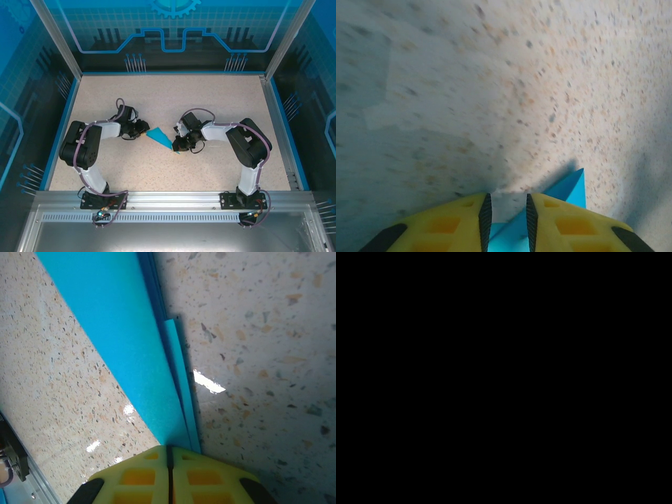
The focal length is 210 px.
Prompt: Straight-line distance, the paper at (570, 188) to the surface at (512, 40)?
[A] 85 mm
[B] 24 mm
[C] 162 mm
[D] 45 mm
Response: A

Prompt: Straight-line distance, the surface at (606, 27) to the surface at (426, 82)?
[A] 108 mm
[B] 222 mm
Response: A

Prompt: Straight-line distance, the surface at (548, 27) to the surface at (585, 94)?
[A] 17 mm
[B] 28 mm
[C] 48 mm
[D] 10 mm
Response: C

Prompt: Straight-line distance, the surface at (568, 109) to the surface at (594, 4)?
[A] 57 mm
[B] 100 mm
Response: A

Prompt: Could you estimate how far the surface at (585, 94) is from the camera?
[A] 12 mm
[B] 57 mm
[C] 26 mm
[D] 123 mm
Response: D

Prompt: Distance of the paper at (570, 188) from the lens?
[A] 60 mm
[B] 15 mm
[C] 30 mm
[D] 119 mm
Response: D

Prompt: How far is the surface at (594, 4) from me, looking through this camera?
[A] 63 mm
[B] 36 mm
[C] 110 mm
[D] 21 mm
Response: C

Prompt: camera distance: the surface at (606, 27) less than the surface at (426, 82)?
[A] No
[B] Yes
Response: A

